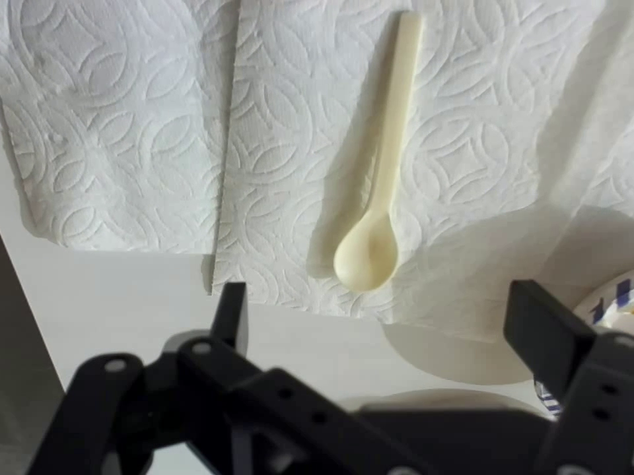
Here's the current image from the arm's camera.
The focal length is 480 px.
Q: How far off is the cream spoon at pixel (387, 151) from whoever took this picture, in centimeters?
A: 23.4 cm.
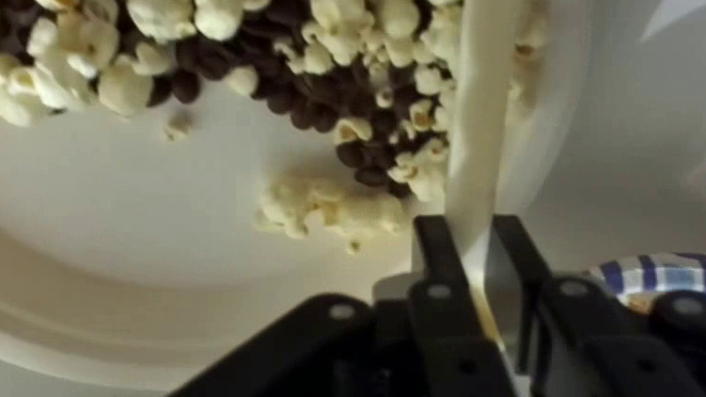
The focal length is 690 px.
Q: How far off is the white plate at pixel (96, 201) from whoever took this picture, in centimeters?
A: 21.8 cm.
